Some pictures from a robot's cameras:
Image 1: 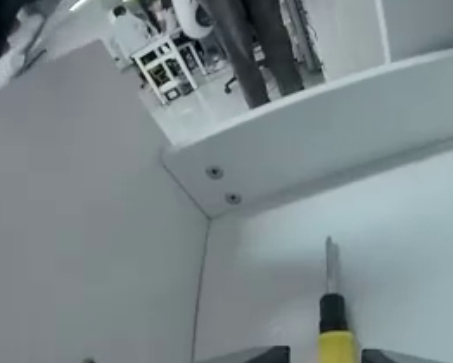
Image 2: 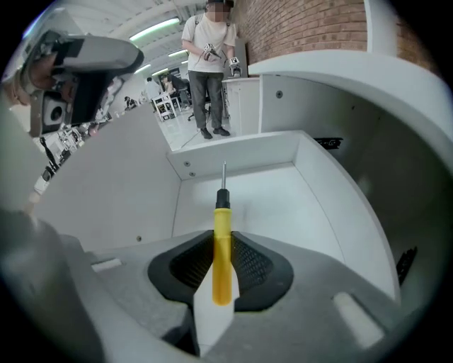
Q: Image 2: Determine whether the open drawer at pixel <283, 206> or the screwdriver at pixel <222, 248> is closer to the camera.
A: The nearer one is the screwdriver.
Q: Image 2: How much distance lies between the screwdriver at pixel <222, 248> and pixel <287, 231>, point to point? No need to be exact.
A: Just about 5 inches.
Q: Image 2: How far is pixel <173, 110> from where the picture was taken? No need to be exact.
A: Looks like 110 inches.
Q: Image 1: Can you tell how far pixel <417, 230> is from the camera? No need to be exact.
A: It's about 6 inches away.
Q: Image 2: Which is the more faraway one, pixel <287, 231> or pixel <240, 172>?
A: Pixel <240, 172>.
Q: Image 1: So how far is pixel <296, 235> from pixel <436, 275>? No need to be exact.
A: Just about 4 inches.
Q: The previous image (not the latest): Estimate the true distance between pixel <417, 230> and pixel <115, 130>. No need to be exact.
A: My estimate is 9 inches.
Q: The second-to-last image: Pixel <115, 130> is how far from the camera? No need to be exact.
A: Depth: 8 inches.
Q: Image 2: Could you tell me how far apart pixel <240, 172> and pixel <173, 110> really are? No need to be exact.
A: I get 144 inches.
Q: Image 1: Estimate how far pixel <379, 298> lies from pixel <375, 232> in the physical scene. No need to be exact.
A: Around 2 inches, point to point.
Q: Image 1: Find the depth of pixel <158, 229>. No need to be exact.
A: That's 8 inches.
